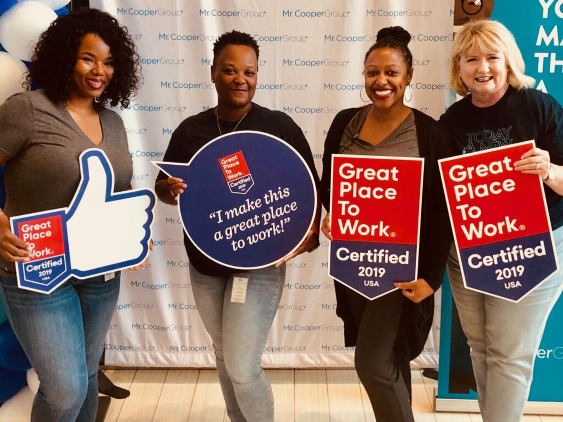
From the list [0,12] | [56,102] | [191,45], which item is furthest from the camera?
[191,45]

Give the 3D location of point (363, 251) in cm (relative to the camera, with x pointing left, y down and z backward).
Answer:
(-27, 13, -186)

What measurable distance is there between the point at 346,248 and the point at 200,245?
488 millimetres

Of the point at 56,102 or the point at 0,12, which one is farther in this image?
the point at 0,12

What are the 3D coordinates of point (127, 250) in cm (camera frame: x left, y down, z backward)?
(52, 13, -191)

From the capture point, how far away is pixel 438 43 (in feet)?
8.42

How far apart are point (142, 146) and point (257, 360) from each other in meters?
1.25

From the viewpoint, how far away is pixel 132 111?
2668 mm

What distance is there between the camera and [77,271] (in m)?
1.80

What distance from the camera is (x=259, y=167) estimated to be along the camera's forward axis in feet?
6.14

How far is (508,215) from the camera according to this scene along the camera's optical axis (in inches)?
70.8

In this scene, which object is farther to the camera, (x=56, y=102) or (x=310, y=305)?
(x=310, y=305)

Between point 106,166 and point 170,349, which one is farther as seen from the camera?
point 170,349

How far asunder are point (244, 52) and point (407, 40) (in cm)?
51

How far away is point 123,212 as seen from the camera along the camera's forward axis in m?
1.88

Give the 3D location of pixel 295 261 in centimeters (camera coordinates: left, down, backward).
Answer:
(-7, 25, -281)

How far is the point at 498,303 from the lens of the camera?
188cm

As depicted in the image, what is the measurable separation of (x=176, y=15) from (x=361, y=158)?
4.30 ft

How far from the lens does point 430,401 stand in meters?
2.70

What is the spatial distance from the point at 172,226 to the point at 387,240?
128cm

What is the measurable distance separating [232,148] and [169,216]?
1.02 metres

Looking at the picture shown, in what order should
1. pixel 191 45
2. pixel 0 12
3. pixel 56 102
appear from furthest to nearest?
pixel 191 45
pixel 0 12
pixel 56 102

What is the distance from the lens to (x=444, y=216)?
6.02ft
